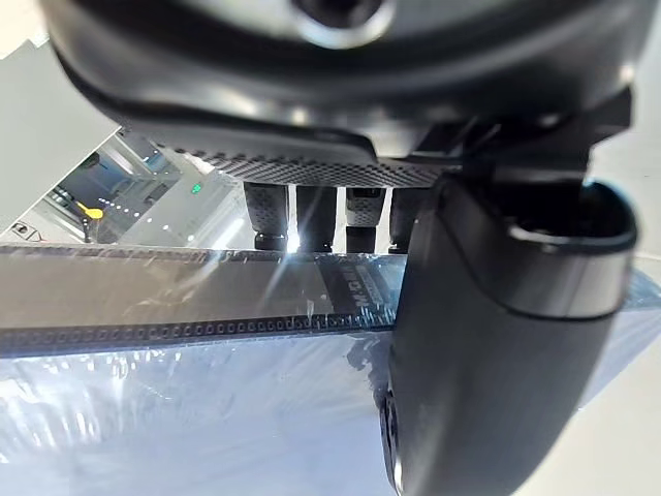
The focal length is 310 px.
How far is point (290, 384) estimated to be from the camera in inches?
3.32

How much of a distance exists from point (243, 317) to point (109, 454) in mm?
58

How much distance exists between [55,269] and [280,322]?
0.194ft

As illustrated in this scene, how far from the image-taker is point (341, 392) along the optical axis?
0.090m

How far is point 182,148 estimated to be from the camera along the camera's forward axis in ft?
0.198

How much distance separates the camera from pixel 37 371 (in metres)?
0.064

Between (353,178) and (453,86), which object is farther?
(353,178)

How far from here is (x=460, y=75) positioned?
0.043 meters

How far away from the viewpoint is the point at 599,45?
39 millimetres

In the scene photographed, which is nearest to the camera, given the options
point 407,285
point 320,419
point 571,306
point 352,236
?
point 571,306

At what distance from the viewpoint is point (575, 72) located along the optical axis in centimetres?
4.2

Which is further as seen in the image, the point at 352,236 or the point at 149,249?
the point at 352,236

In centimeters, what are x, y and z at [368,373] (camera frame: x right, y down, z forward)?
(0.7, 3.1, 8.8)

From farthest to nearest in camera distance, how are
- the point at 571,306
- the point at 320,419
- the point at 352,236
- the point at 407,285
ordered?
the point at 352,236, the point at 320,419, the point at 407,285, the point at 571,306

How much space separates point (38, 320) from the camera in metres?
0.068

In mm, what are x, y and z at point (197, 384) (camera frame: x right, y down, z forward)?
(-36, 30, 76)

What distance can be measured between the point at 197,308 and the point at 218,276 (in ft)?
0.034

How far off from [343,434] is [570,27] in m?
0.114

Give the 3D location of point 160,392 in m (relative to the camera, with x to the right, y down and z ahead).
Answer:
(-0.044, 0.031, 0.075)

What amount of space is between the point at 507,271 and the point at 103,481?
0.418ft

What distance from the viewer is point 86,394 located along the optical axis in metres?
0.070

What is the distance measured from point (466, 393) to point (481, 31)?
0.054m
